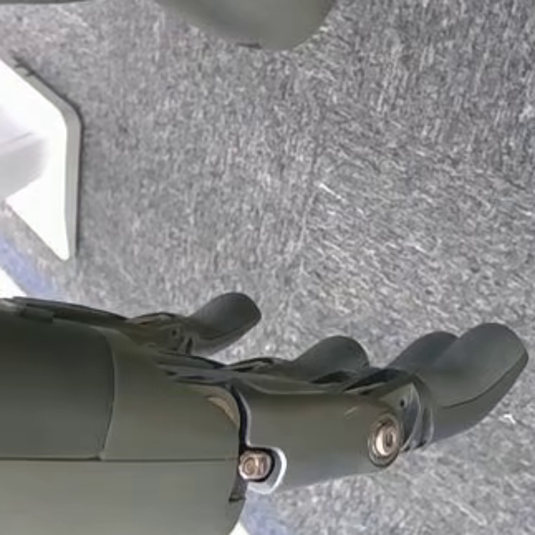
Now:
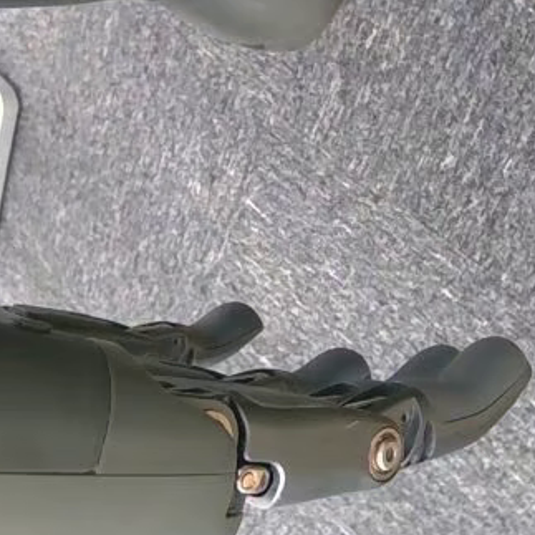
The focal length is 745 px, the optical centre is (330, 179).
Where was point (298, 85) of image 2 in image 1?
[358, 57]
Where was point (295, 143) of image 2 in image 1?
[362, 117]
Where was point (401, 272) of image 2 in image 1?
[491, 236]
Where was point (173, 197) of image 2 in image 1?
[244, 192]
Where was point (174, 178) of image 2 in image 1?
[243, 172]
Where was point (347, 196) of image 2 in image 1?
[423, 165]
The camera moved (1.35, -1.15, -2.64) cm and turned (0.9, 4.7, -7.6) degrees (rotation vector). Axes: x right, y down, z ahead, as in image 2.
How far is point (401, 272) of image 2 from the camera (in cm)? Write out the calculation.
Same point in image 1: (491, 236)
Lens distortion: small
Without the rotation = (491, 236) rotated by (-0.9, -4.7, 7.6) degrees = (419, 263)
Shift in x = 419 - 401 = 18 px
Pixels from centre = 419 - 330 = 89 px
Depth = (focal length · move right - pixels from centre · move ahead) / shift = (745 · 1.35 - 89 · (-2.64)) / 18 = (1005.75 - (-234.96)) / 18 = 1240.71 / 18 = 68.9 cm
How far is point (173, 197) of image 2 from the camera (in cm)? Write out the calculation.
Same point in image 1: (244, 192)
Lens distortion: small
Without the rotation = (244, 192) rotated by (-0.9, -4.7, 7.6) degrees = (180, 188)
Shift in y = 188 - 197 = -9 px, too small to triangulate
Depth by eye ≈ 86.0 cm
